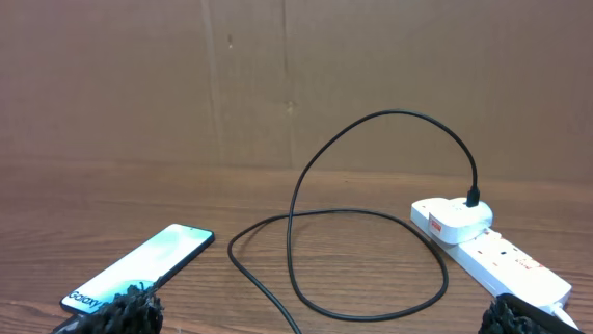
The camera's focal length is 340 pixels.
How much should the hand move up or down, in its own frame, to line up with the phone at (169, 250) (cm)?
down 16.9
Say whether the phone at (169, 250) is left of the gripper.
Yep.
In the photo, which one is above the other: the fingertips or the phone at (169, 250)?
The phone at (169, 250).
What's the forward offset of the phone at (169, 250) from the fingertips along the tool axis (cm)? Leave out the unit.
26.5
